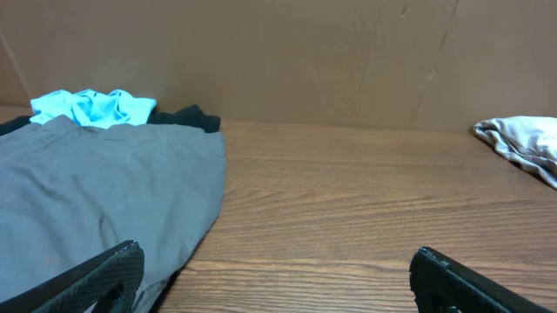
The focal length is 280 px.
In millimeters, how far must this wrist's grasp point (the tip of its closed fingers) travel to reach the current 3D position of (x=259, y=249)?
228

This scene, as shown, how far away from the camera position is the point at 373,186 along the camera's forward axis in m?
0.440

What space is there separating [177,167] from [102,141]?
0.131m

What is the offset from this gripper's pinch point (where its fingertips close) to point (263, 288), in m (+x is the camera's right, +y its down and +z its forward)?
(-0.015, 0.092, 0.176)

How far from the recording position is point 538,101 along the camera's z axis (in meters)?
0.637

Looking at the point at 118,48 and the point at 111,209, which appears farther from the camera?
the point at 118,48

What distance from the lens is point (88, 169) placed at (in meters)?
0.337

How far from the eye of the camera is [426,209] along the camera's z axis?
1.311 feet

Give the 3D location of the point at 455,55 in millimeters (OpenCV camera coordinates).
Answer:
(356, -207, 566)

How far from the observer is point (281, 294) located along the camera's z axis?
0.876 feet

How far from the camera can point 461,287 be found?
71 mm

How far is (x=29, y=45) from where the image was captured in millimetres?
507

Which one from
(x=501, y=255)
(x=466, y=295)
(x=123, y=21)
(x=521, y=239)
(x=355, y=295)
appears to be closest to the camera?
(x=466, y=295)

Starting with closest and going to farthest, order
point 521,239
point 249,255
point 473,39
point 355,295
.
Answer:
point 355,295, point 249,255, point 521,239, point 473,39

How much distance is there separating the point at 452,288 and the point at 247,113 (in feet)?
1.836

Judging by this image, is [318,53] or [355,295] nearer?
[355,295]

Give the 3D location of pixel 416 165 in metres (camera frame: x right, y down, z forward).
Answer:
(0.247, 0.015, 0.508)

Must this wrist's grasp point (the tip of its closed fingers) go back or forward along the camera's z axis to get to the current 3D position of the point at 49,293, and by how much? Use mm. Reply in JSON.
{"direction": "back", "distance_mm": 36}

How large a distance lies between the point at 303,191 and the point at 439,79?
0.415 meters

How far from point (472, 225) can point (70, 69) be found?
72.5cm

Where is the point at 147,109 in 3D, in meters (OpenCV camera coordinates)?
(-0.239, -0.087, 0.509)

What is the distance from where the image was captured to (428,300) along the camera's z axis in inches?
3.36

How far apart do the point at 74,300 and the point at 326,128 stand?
0.579 m

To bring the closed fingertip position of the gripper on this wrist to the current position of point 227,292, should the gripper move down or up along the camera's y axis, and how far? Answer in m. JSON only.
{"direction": "down", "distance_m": 0.093}

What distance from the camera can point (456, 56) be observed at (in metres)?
0.568

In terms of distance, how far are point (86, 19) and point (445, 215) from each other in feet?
2.166
